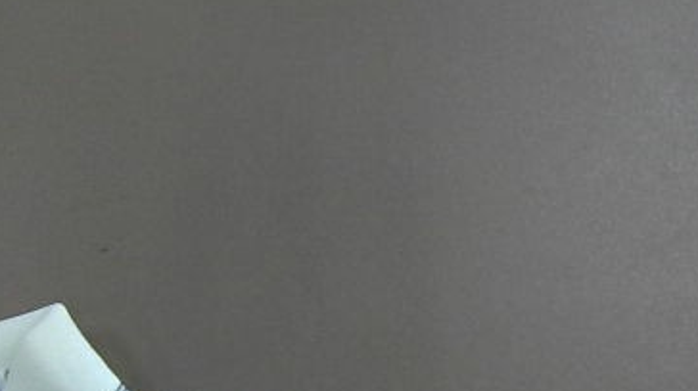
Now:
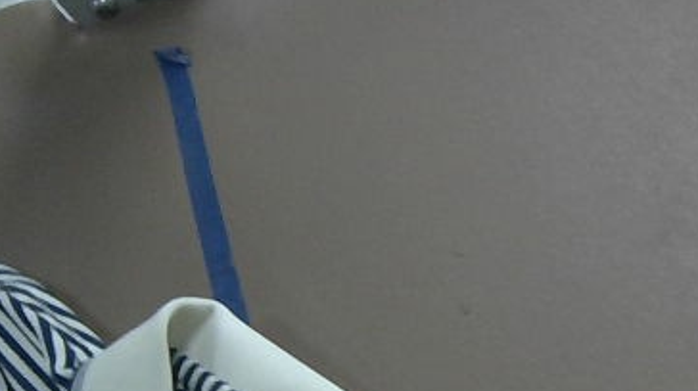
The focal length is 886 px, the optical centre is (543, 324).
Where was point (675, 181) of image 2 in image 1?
[332, 199]
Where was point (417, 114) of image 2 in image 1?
[155, 50]
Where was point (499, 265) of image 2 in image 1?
[151, 218]
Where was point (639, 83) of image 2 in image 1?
[352, 96]
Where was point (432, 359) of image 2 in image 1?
[57, 280]
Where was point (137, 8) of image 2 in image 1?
out of view
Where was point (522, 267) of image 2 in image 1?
[169, 227]
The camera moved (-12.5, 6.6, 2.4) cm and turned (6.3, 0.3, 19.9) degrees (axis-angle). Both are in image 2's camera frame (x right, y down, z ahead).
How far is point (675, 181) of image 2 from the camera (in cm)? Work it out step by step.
Match in image 1: (332, 199)
Lens distortion: small
With the camera's turn undone = (332, 199) rotated by (-6.3, -0.3, -19.9) degrees = (315, 375)
Disparity in x = 315 − 675 = -360 px
Pixels from centre = 315 − 543 = -228 px
Depth = (focal length × move right − pixels from centre × move ahead) / disparity = (886 × (-12.5) − (-228) × 2.4) / (-360) = (-11075 − (-547.2)) / (-360) = -10527.8 / (-360) = 29.2 cm
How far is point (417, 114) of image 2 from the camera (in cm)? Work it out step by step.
Match in image 1: (155, 50)
Lens distortion: small
With the camera's turn undone = (155, 50) rotated by (-6.3, -0.3, -19.9) degrees = (104, 296)
Disparity in x = 104 − 417 = -313 px
Pixels from centre = 104 − 543 = -439 px
Depth = (focal length × move right − pixels from centre × move ahead) / disparity = (886 × (-12.5) − (-439) × 2.4) / (-313) = (-11075 − (-1053.6)) / (-313) = -10021.4 / (-313) = 32.0 cm
